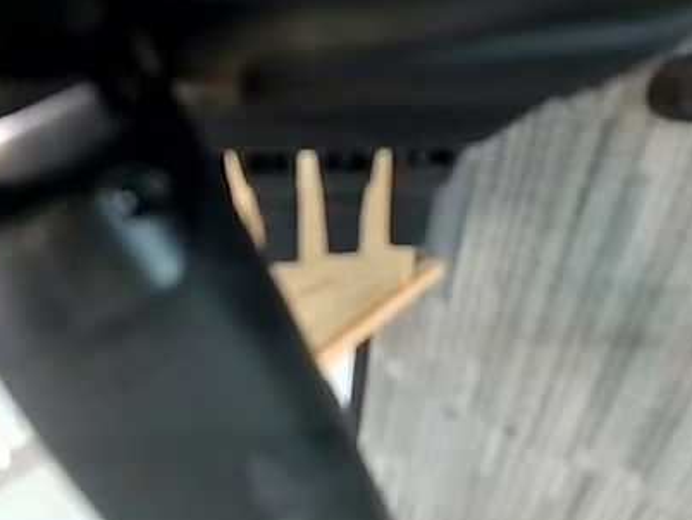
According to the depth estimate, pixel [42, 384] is 6 cm from the camera.
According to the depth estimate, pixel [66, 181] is 6 cm from the camera.
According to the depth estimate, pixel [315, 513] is 8 cm from the camera.
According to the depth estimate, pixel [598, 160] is 67 cm from the camera.
